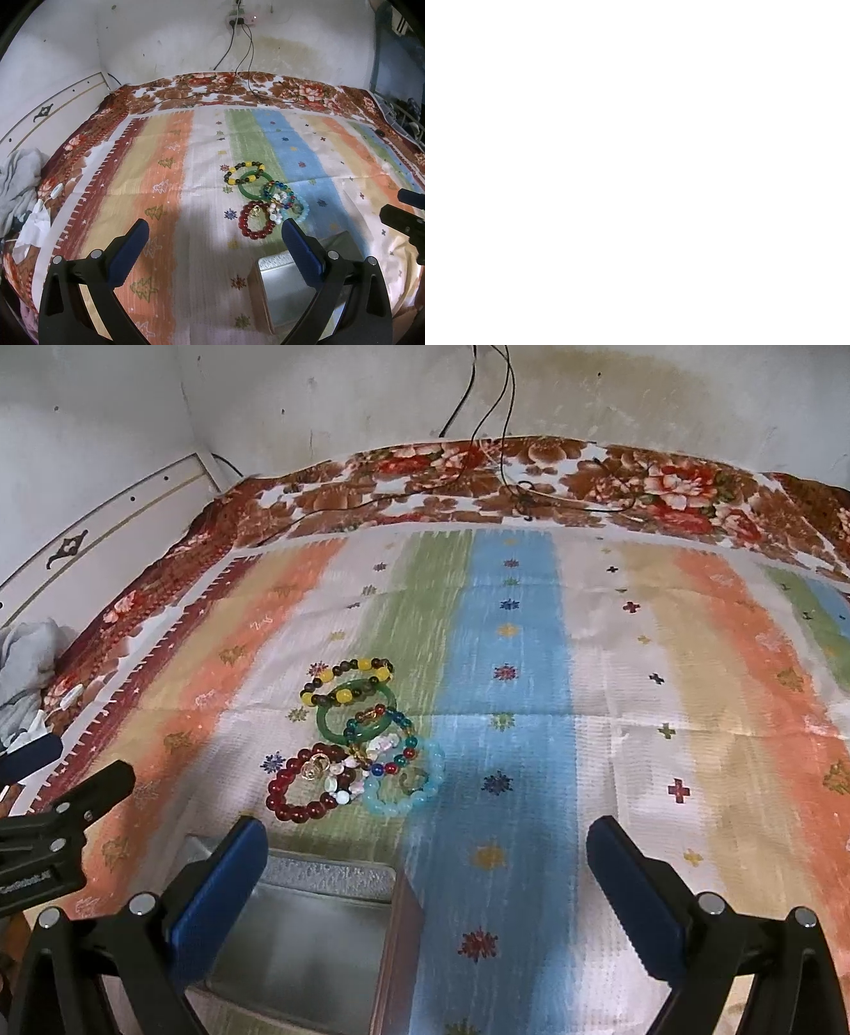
The nearer to the camera, of pixel (362,751) and pixel (594,1010), is pixel (594,1010).
The estimated depth of the tin at (303,944) from the camera is 20.1cm.
The nearer to the camera, of pixel (514,483) and pixel (459,627), is pixel (459,627).
Between pixel (252,637) and pixel (521,786), the greater distance from the camera belongs to pixel (252,637).
